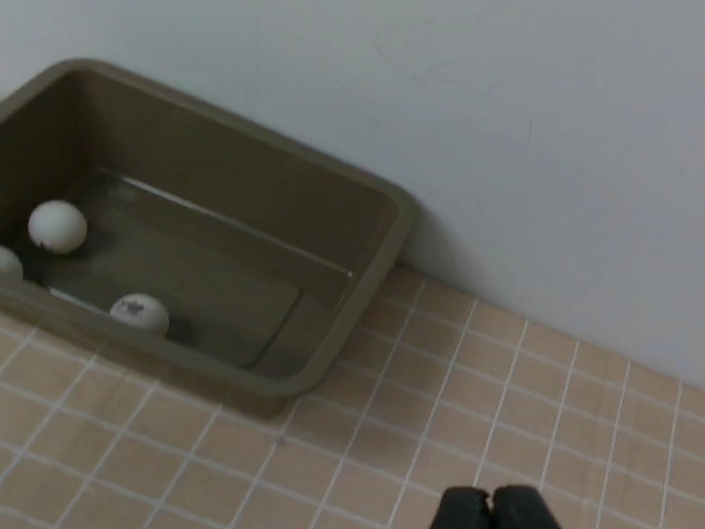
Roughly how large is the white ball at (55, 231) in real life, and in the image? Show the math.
True size ~ 3.8 cm
Endpoints: (48, 249), (68, 203)
Size in the image = sqrt((68 - 48)**2 + (249 - 203)**2) = 50 px
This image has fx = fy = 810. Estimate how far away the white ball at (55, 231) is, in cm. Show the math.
Depth = focal length * true size / size in the image = 810 * 3.8 / 50 = 61.6 cm
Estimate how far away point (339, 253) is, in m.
0.684
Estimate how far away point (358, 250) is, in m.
0.673
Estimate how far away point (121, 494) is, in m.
0.530
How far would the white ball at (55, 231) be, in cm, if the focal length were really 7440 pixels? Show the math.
Depth = focal length * true size / size in the image = 7440 * 3.8 / 50 = 565.4 cm
